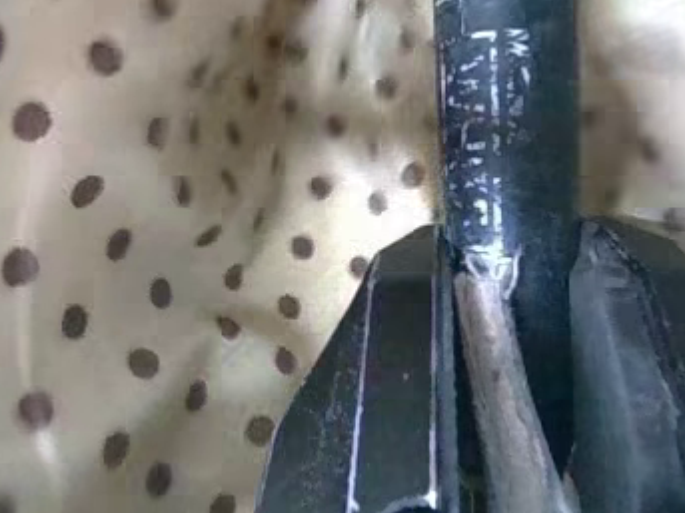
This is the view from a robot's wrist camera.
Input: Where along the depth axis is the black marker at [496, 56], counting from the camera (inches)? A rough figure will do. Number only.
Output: 3
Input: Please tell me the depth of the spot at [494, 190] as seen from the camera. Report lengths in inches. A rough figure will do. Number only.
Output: 3
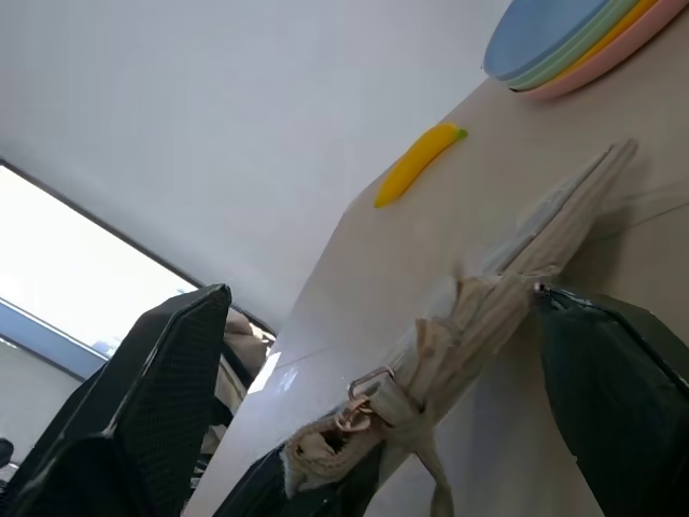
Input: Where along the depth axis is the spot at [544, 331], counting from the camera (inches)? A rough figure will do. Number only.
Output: 4
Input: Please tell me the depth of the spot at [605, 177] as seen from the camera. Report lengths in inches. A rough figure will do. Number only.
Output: 7
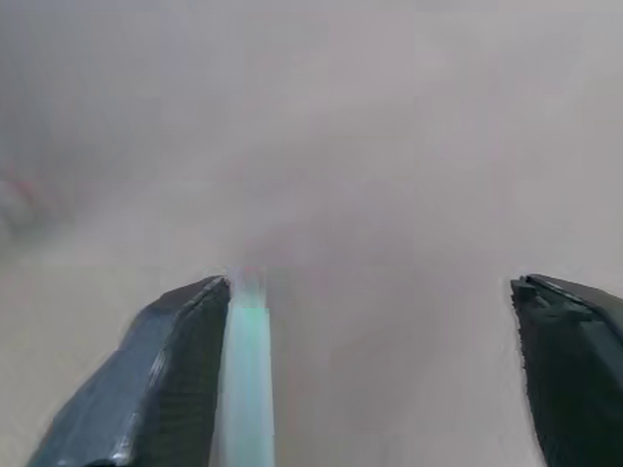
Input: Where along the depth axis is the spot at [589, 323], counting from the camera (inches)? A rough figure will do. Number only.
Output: 3
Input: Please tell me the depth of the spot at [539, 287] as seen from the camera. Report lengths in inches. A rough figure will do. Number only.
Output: 4
